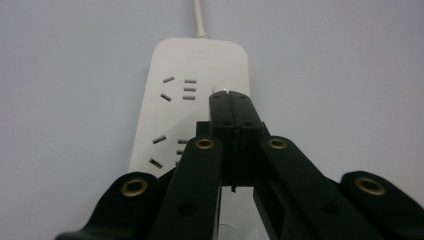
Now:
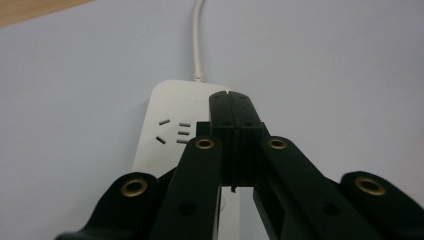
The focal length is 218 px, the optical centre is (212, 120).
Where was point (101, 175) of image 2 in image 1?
[107, 141]
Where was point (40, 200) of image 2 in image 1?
[47, 168]
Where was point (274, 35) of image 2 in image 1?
out of view
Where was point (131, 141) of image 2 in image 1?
[136, 106]
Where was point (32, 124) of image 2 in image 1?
[33, 95]
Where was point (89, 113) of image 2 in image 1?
[90, 81]
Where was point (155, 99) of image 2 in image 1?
[157, 58]
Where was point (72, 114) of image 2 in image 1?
[73, 83]
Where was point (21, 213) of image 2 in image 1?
[30, 181]
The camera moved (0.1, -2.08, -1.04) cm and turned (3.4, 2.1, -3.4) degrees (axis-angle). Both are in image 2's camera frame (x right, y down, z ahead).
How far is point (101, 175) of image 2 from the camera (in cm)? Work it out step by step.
In image 1: (107, 141)
Lens distortion: small
Without the rotation = (107, 141) rotated by (-3.4, -2.1, 3.4) degrees = (95, 148)
Shift in y = 148 − 175 = -27 px
Pixels from centre = 148 − 120 = 28 px
Depth = (focal length × move down − pixels from centre × move ahead) ÷ shift = (218 × (-2.08) − 28 × (-1.04)) ÷ (-27) = (-453.44 − (-29.12)) ÷ (-27) = -424.32 ÷ (-27) = 15.7 cm
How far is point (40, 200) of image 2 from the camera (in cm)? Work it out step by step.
In image 1: (47, 168)
Lens distortion: small
Without the rotation = (47, 168) rotated by (-3.4, -2.1, 3.4) degrees = (29, 173)
Shift in y = 173 − 200 = -27 px
Pixels from centre = 173 − 120 = 53 px
Depth = (focal length × move down − pixels from centre × move ahead) ÷ shift = (218 × (-2.08) − 53 × (-1.04)) ÷ (-27) = (-453.44 − (-55.12)) ÷ (-27) = -398.32 ÷ (-27) = 14.8 cm
